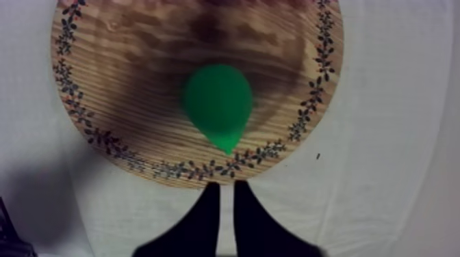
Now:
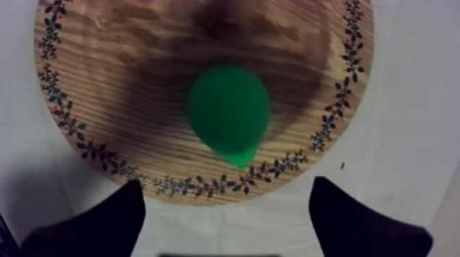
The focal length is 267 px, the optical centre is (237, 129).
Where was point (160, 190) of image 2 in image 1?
[157, 173]
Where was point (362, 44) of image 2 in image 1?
[333, 48]
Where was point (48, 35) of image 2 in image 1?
[64, 34]
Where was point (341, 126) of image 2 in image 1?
[315, 119]
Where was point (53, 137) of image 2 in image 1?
[62, 126]
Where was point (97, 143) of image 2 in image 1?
[103, 130]
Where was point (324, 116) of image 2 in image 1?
[299, 110]
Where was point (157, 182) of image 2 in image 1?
[154, 166]
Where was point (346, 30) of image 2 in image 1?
[318, 37]
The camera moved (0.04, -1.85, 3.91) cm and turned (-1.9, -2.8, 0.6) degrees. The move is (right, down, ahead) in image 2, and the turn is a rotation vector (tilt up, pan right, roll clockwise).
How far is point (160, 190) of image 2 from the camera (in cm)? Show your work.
In image 1: (157, 173)
Lens distortion: small
Without the rotation = (157, 173) rotated by (1.9, 2.8, -0.6) degrees = (172, 164)
Parallax in y = 164 − 190 = -26 px
Pixels from centre = 164 − 129 = 35 px
Depth = (focal length × move down − pixels from centre × move ahead) / parallax = (267 × (-1.85) − 35 × 3.91) / (-26) = (-493.95 − 136.85) / (-26) = -630.8 / (-26) = 24.3 cm
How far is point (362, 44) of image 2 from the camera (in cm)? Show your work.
In image 1: (333, 48)
Lens distortion: too large to triangulate
Estimated depth ≈ 21.4 cm
